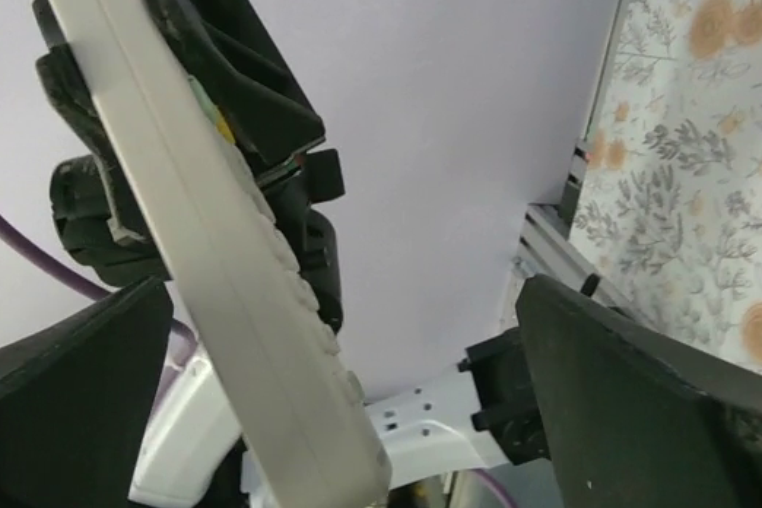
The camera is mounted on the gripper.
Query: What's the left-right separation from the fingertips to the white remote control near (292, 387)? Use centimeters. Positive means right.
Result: -0.9
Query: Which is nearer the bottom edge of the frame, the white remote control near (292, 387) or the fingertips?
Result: the white remote control near (292, 387)
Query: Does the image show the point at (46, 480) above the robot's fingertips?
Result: no
